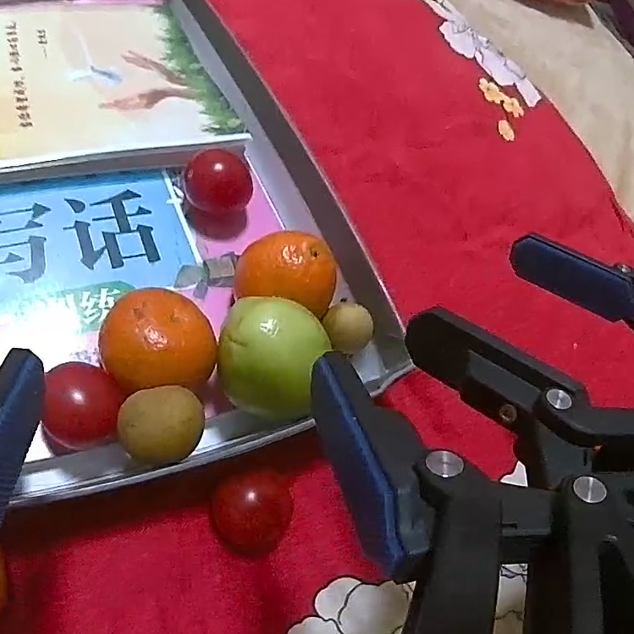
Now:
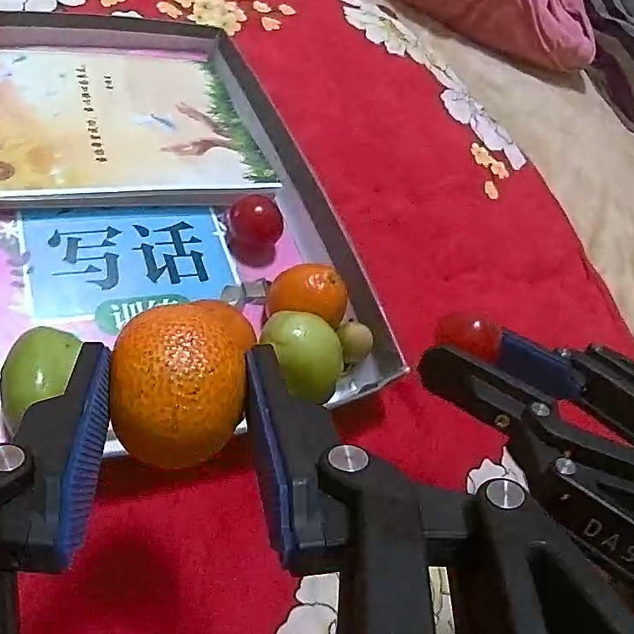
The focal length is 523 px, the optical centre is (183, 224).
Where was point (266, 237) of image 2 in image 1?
[230, 201]
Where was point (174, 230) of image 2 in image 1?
[117, 202]
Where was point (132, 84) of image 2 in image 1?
[69, 36]
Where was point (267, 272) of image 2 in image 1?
[235, 244]
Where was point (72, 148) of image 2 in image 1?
out of view
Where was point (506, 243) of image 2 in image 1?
[528, 190]
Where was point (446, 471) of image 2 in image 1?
hidden
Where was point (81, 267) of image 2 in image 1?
[0, 256]
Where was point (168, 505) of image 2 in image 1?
[112, 552]
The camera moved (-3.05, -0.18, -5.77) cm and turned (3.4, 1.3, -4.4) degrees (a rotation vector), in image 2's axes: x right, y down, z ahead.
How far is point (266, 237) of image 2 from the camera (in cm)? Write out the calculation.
Match in image 1: (230, 201)
Lens distortion: small
Corrected for the turn = (230, 201) rotated by (-3.4, -1.3, 4.4) degrees = (218, 235)
Shift in x = 218 − 266 = -48 px
Pixels from centre = 218 − 183 = 35 px
Depth = (focal length × move right − pixels from centre × move ahead) / shift = (523 × (-3.05) − 35 × (-5.77)) / (-48) = (-1595.15 − (-201.95)) / (-48) = -1393.2 / (-48) = 29.0 cm
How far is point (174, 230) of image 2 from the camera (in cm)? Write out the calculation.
Match in image 1: (117, 202)
Lens distortion: small
Corrected for the turn = (117, 202) rotated by (-3.4, -1.3, 4.4) degrees = (106, 228)
Shift in x = 106 − 174 = -68 px
Pixels from centre = 106 − 183 = -77 px
Depth = (focal length × move right − pixels from centre × move ahead) / shift = (523 × (-3.05) − (-77) × (-5.77)) / (-68) = (-1595.15 − 444.29) / (-68) = -2039.44 / (-68) = 30.0 cm
